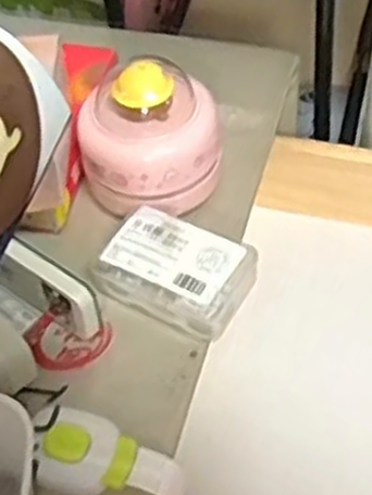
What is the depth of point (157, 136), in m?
0.461
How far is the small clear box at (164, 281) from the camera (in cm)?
46.6
